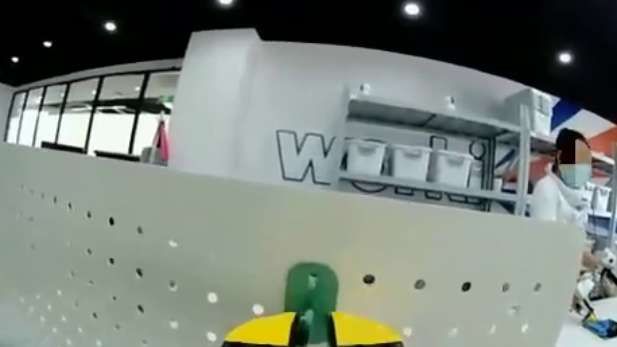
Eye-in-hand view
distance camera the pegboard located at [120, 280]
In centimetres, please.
14.4 centimetres
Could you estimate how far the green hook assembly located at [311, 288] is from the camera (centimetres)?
13.0 centimetres
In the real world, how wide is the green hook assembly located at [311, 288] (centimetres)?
2.5 centimetres
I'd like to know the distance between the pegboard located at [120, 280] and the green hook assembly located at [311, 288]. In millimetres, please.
124 millimetres
